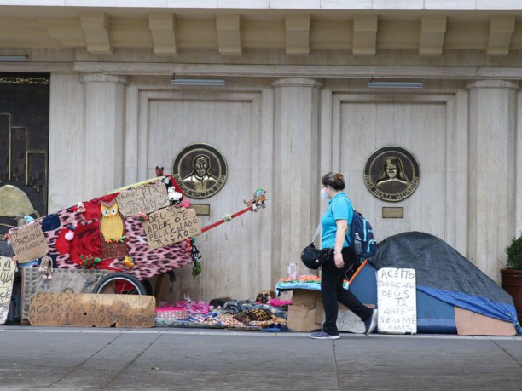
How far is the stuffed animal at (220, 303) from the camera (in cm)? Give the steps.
Edges: (209, 304), (231, 300)
Actual span ≈ 32.4 cm
Span in the image = √((231 - 209)² + (304 - 300)²) = 22 px
Focal length ≈ 1050 px
Depth = focal length · actual span / span in the image = 1050 · 32.4 / 22 = 1546.4 cm
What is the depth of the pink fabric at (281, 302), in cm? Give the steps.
Edges: (269, 301), (291, 303)
Actual span ≈ 31.4 cm
Span in the image = √((291 - 269)² + (303 - 301)²) = 22 px
Depth = focal length · actual span / span in the image = 1050 · 31.4 / 22 = 1498.6 cm
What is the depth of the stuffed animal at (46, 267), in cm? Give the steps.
Edges: (46, 255), (46, 279)
Actual span ≈ 31.7 cm
Span in the image = 279 - 255 = 24 px
Depth = focal length · actual span / span in the image = 1050 · 31.7 / 24 = 1386.9 cm
